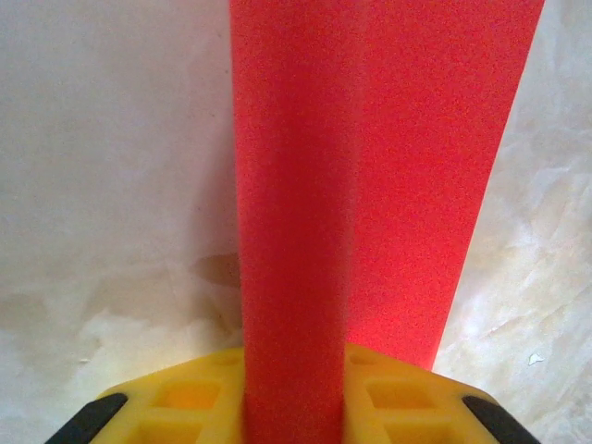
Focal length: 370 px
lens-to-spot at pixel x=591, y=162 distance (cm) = 13
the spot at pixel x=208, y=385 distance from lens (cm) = 7
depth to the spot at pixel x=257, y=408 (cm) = 6
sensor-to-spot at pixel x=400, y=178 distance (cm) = 9
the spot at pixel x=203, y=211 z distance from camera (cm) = 7
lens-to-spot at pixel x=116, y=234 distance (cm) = 6
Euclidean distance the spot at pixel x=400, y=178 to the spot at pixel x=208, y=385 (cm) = 6
